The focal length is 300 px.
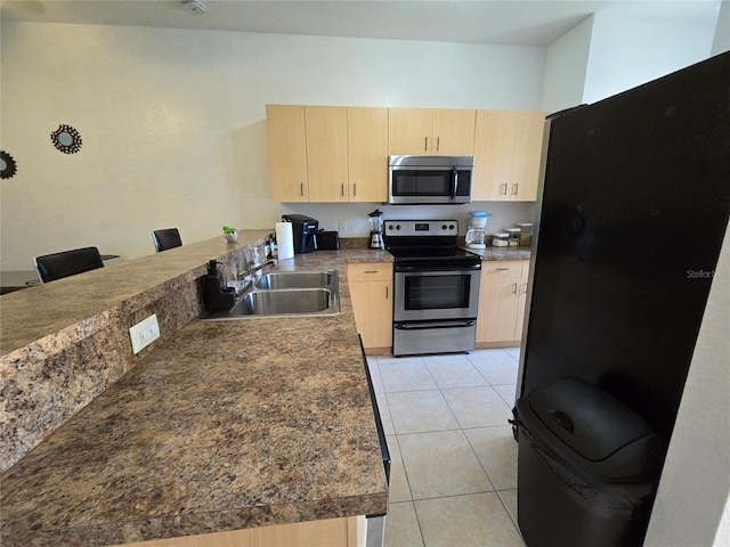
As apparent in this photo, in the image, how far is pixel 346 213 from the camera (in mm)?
3092

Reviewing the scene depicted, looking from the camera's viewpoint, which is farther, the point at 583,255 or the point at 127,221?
the point at 127,221

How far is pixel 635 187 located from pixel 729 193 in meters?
0.24

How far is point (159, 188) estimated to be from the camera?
2889 millimetres

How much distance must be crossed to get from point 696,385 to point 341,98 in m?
3.07

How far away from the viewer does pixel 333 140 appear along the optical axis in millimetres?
2611

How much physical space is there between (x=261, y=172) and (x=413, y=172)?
1.48m

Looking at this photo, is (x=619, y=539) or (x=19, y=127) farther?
(x=19, y=127)

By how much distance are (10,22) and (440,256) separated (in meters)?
4.13

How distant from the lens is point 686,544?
76cm

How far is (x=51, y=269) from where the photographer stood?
1659mm

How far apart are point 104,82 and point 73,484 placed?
3.51 metres

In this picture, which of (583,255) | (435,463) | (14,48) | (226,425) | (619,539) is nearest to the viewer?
(226,425)

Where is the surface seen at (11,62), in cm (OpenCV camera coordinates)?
(-303, -182, 255)

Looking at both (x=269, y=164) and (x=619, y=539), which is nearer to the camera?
(x=619, y=539)

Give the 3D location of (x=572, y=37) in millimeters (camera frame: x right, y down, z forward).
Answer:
(1818, -2078, 2607)

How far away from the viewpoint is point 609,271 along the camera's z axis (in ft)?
3.54

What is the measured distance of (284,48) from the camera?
107 inches

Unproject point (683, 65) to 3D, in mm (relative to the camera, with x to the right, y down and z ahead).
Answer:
(2684, -1753, 2500)

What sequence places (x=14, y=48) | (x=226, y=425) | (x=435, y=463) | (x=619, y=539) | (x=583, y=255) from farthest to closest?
(x=14, y=48), (x=435, y=463), (x=583, y=255), (x=619, y=539), (x=226, y=425)

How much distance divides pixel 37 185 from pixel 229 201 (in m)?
1.72

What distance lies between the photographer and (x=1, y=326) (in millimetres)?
619

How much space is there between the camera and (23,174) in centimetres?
273
